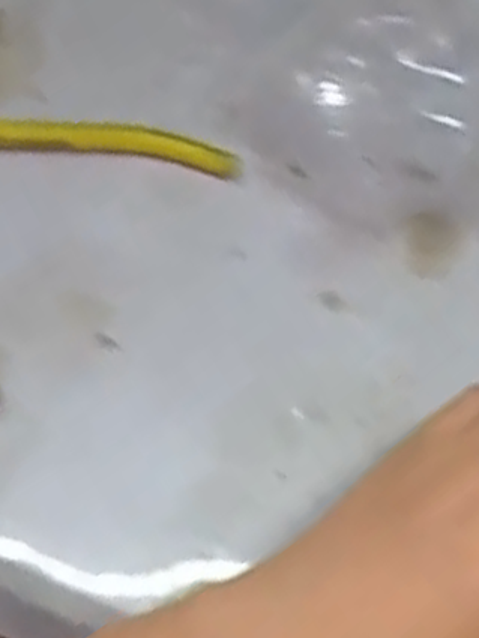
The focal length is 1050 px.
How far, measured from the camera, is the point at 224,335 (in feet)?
1.236

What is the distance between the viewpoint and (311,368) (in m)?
0.370

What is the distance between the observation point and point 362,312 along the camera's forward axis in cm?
38.1

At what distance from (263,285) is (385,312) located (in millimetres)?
46

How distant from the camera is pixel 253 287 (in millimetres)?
388

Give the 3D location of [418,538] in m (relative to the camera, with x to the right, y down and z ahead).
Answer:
(0.046, 0.056, 0.270)

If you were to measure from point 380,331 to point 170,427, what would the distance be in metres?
0.083

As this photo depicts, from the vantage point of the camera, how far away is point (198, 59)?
1.468 feet

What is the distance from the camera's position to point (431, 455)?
0.289 meters

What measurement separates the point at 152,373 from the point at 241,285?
0.155 feet

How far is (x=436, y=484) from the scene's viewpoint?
278 millimetres

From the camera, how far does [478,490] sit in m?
0.273

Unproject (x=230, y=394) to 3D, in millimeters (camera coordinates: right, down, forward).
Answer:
(-3, 26, 363)

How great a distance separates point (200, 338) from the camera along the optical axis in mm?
376

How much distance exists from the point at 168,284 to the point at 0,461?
0.087 m

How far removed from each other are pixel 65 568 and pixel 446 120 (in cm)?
21.4

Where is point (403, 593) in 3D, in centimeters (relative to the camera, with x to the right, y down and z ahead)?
(4.1, 6.9, 26.5)
